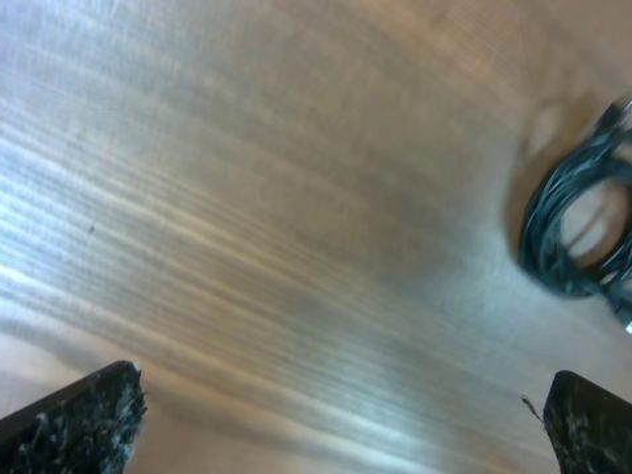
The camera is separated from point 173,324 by 0.26m.
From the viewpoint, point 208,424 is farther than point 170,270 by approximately 0.04m.
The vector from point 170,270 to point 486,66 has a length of 0.21m.
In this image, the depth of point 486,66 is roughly 0.23m.
